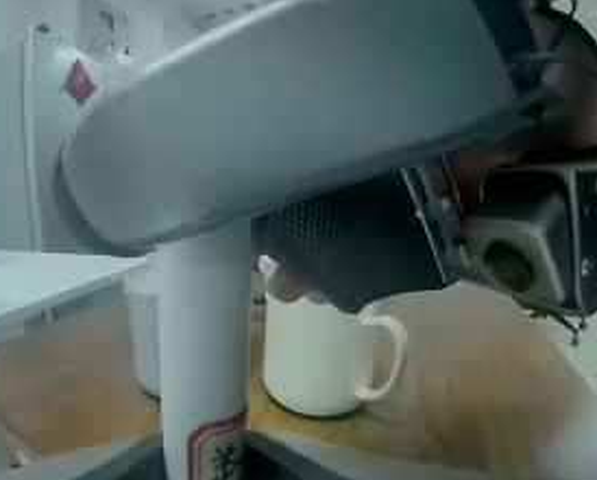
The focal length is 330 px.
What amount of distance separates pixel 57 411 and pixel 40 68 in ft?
3.926

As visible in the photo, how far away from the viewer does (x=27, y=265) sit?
603mm

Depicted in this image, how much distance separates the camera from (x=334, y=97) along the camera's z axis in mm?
80

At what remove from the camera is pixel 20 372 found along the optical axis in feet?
0.757

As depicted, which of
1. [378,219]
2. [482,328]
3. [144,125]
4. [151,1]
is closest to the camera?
[144,125]

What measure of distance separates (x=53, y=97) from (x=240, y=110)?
128.8 centimetres

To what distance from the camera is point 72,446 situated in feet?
0.535

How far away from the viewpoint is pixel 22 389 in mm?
208

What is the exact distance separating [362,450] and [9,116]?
1.311 m

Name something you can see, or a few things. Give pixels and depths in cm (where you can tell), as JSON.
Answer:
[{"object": "white desk", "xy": [9, 297], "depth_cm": 37.7}, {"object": "glossy white mug", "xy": [325, 350], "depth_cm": 21.8}, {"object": "small red-edged label", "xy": [218, 465]}]

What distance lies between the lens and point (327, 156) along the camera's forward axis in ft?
0.267

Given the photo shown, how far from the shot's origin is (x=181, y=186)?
77mm

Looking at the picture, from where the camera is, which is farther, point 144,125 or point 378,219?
point 378,219

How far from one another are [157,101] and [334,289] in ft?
0.297

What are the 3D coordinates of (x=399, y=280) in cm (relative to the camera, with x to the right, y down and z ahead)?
(4.2, 1.6, 13.9)

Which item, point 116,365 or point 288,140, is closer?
point 288,140

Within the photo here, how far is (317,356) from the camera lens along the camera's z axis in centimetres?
21.9

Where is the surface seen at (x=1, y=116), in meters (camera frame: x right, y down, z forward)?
(-0.998, -0.464, 0.808)
